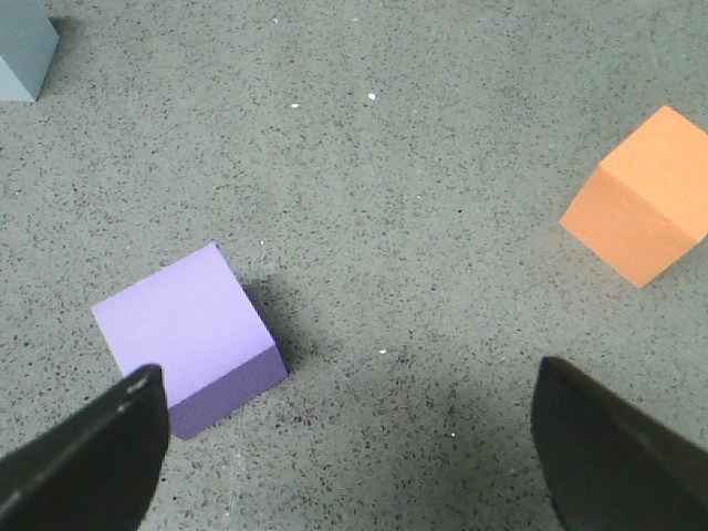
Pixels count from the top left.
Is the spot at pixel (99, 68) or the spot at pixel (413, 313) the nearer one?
The spot at pixel (413, 313)
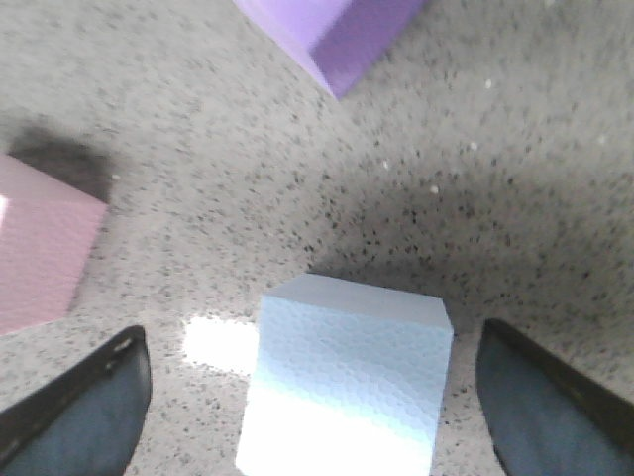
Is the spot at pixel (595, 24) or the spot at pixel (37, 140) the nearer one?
The spot at pixel (595, 24)
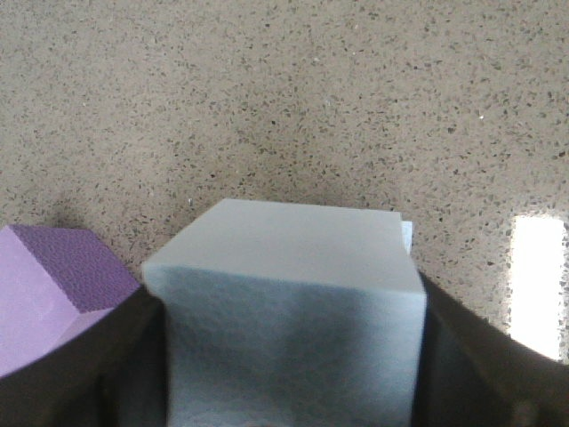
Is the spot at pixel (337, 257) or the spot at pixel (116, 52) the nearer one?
The spot at pixel (337, 257)
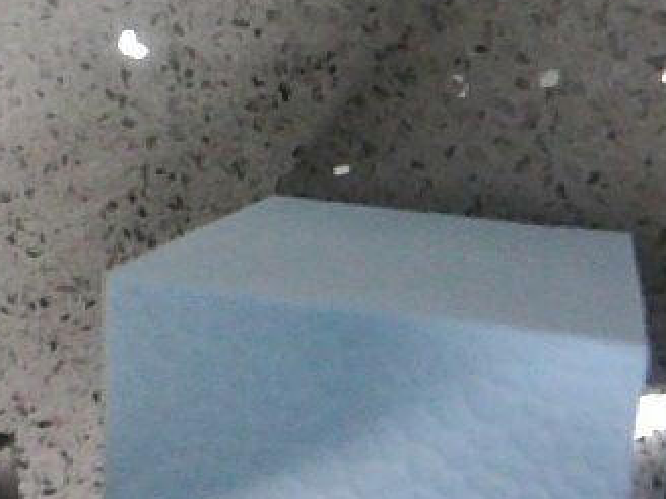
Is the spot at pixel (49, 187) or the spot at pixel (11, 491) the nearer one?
The spot at pixel (11, 491)
